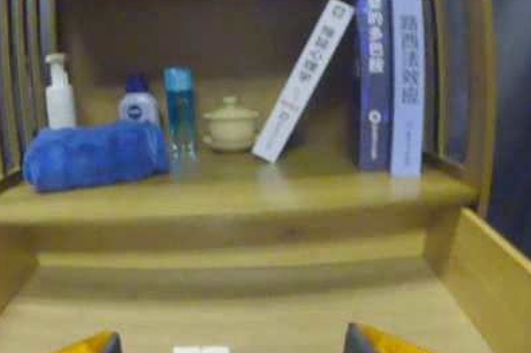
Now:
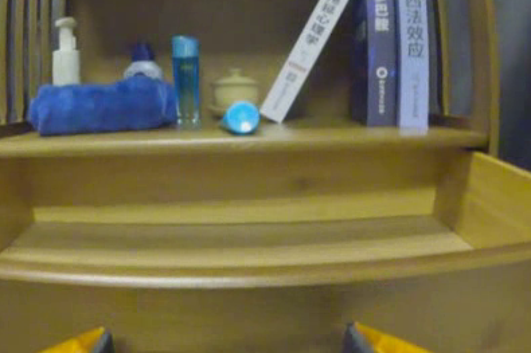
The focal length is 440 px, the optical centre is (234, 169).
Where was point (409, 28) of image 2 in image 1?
[404, 72]
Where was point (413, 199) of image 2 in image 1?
[403, 242]
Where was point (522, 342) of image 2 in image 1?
out of view
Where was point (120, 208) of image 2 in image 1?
[119, 254]
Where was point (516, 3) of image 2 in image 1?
[525, 8]
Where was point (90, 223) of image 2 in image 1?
[93, 267]
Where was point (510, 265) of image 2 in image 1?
out of view
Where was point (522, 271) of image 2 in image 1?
out of view
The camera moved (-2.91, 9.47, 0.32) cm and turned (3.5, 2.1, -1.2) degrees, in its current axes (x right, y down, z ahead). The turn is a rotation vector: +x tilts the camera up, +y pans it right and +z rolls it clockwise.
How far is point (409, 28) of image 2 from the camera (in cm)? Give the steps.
Match in image 1: (404, 72)
Lens distortion: too large to triangulate
Estimated depth ≈ 45.3 cm
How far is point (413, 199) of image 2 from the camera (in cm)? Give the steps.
Match in image 1: (403, 242)
Lens distortion: too large to triangulate
Estimated depth ≈ 49.6 cm
